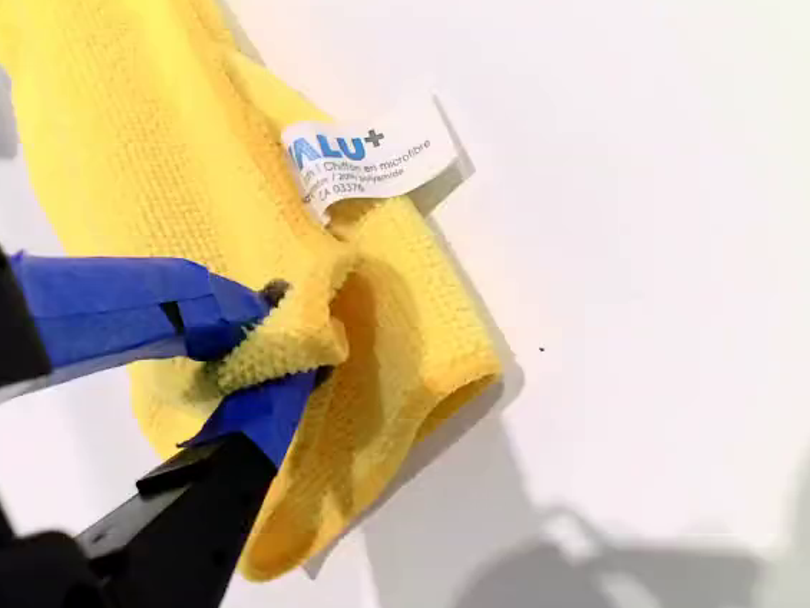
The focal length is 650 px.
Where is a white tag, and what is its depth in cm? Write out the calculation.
Location: (386, 158)
Edge pixels: (296, 178), (443, 124)
Size in the image = sqrt((443 - 296)^2 + (178 - 124)^2) = 157 px
Actual size: about 3.2 cm
Depth = focal length * actual size / size in the image = 650 * 3.2 / 157 = 13.2 cm
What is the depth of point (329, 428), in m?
0.137
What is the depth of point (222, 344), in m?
0.109
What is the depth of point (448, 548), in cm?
14.2
